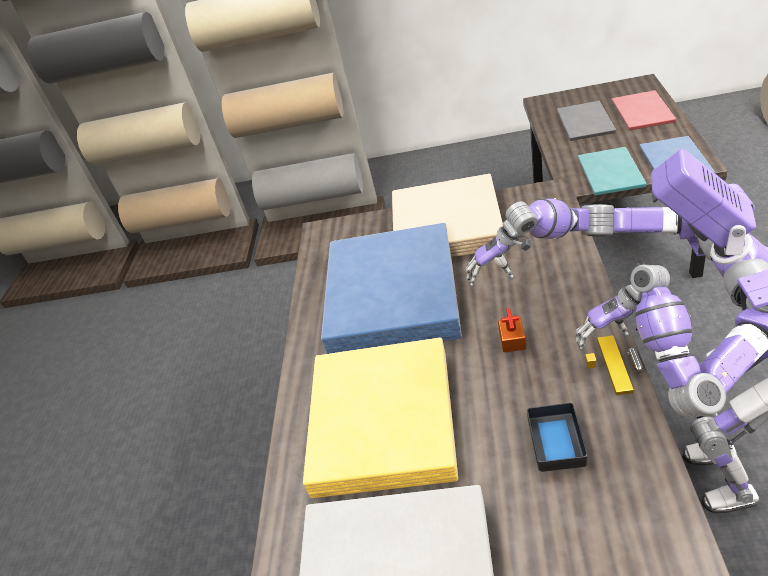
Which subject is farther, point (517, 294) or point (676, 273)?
point (676, 273)

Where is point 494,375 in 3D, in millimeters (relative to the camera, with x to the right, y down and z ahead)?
(343, 271, 2041)

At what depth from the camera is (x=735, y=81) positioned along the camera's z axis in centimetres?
436.0

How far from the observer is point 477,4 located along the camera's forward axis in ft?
13.208

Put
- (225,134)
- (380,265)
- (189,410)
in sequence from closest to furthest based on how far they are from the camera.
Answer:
(380,265)
(189,410)
(225,134)

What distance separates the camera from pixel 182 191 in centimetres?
394.8

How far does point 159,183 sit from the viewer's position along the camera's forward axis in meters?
4.060

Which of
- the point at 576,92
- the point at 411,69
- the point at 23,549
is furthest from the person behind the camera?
the point at 411,69

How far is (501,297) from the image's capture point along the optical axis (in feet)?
7.521

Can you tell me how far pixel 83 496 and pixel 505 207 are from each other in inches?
89.21

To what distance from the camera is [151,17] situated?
3389mm

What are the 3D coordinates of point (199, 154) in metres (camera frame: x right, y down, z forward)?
(-1.101, -0.797, 3.929)

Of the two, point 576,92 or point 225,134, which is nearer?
point 576,92

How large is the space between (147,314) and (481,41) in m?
2.664

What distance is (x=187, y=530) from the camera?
273.5cm

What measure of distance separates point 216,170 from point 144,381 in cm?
134.4

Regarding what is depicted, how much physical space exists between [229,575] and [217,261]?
6.585 feet

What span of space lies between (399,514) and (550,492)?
0.402 m

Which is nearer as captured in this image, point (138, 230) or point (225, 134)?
point (138, 230)

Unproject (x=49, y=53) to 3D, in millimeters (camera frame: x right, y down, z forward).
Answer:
(-1690, -1185, 3326)

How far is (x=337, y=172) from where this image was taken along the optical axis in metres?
3.811

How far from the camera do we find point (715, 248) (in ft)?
5.665

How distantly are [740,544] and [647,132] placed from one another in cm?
183.9
